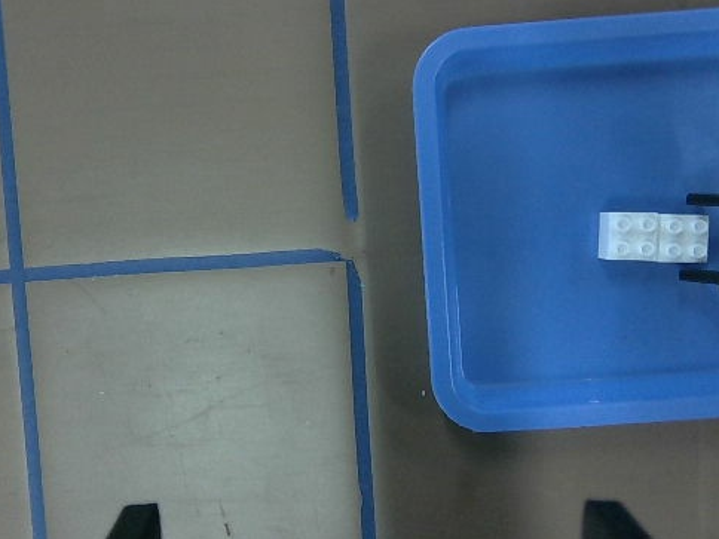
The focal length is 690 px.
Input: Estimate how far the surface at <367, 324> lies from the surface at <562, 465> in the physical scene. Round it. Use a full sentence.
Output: Taking depth into account, the surface at <562, 465> and the surface at <367, 324> are 17 cm apart.
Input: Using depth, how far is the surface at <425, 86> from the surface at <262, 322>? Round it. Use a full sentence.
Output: The 3D distance between the surface at <425, 86> and the surface at <262, 322> comes to 20 cm.
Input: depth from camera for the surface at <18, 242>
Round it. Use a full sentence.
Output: Along the camera's viewing axis, the surface at <18, 242> is 48 cm out.
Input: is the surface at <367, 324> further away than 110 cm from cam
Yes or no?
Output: no
